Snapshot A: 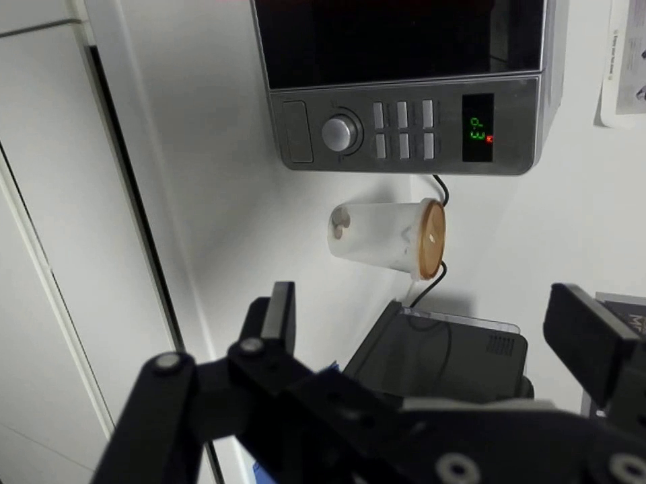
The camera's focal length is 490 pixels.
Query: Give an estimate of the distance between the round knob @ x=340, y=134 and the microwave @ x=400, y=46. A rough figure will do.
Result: 85 mm
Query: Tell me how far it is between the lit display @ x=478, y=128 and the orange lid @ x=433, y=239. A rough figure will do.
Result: 211 mm
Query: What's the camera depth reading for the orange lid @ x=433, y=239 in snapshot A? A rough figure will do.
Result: 566 mm
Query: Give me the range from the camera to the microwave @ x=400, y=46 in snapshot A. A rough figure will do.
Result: 377 mm
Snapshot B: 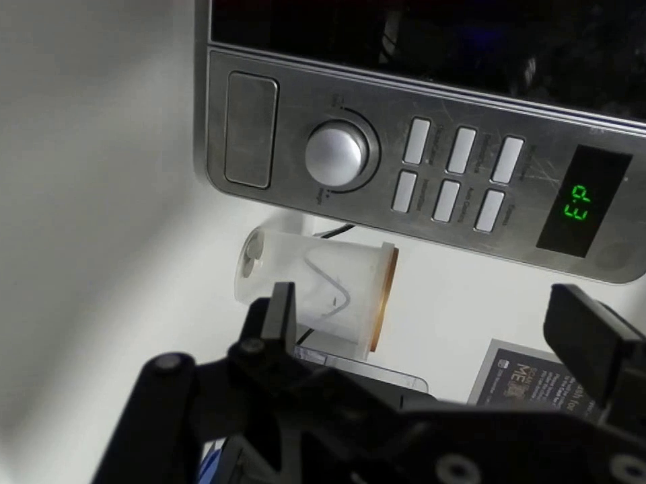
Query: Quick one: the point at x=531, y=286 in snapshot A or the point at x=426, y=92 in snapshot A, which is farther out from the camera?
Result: the point at x=531, y=286 in snapshot A
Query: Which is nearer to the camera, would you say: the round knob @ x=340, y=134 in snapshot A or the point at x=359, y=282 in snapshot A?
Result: the round knob @ x=340, y=134 in snapshot A
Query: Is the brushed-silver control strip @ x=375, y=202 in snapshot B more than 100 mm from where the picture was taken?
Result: yep
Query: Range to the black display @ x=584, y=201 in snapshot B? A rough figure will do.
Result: 223 mm
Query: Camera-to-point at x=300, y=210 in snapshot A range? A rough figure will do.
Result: 543 mm
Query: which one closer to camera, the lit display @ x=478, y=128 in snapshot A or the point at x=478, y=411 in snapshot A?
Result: the point at x=478, y=411 in snapshot A
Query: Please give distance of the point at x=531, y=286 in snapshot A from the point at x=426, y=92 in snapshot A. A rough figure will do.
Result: 564 mm
